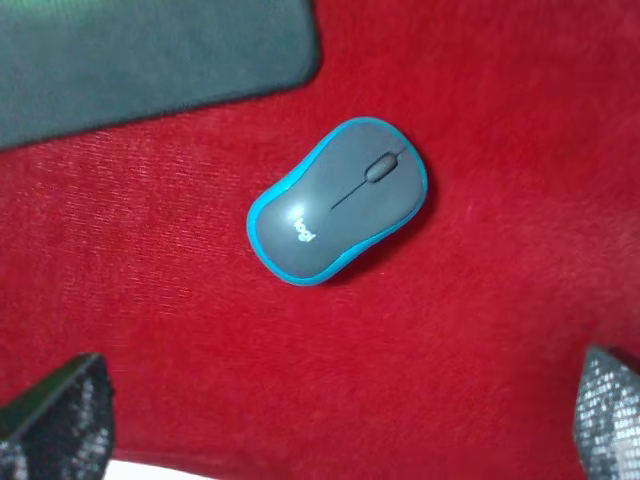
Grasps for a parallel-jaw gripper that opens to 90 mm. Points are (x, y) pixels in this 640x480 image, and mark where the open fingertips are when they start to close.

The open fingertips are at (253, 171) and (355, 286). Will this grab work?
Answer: Yes

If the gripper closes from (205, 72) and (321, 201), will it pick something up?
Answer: No

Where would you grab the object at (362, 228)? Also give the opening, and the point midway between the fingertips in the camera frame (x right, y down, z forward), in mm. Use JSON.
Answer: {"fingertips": [[287, 146], [388, 259]], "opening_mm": 80, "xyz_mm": [9, -20, 320]}

